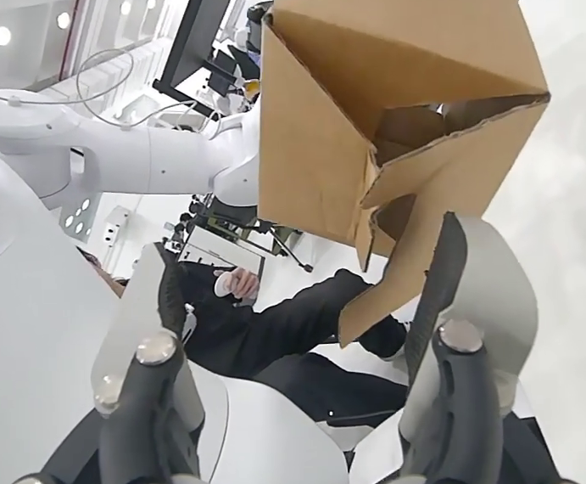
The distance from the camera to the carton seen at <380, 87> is 4.5 inches.
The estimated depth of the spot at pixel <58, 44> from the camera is 188.5 inches.
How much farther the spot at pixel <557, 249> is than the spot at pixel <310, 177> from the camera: 7.1 inches.
